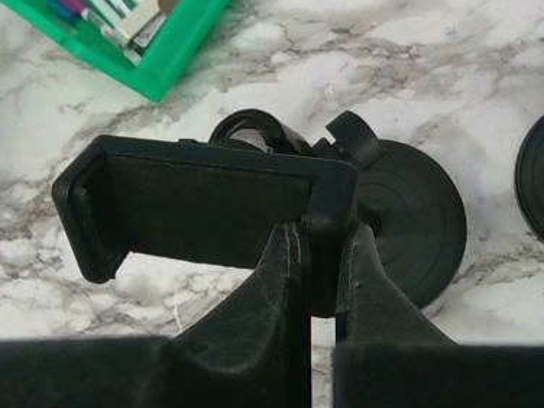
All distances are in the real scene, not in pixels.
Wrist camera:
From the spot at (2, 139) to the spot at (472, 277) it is 42 centimeters.
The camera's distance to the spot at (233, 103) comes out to 44 centimeters.
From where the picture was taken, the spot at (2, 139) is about 53 centimeters away.
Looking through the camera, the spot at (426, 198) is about 33 centimeters away.
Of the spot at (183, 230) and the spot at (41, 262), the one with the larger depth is the spot at (41, 262).
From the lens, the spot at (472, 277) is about 36 centimeters away.
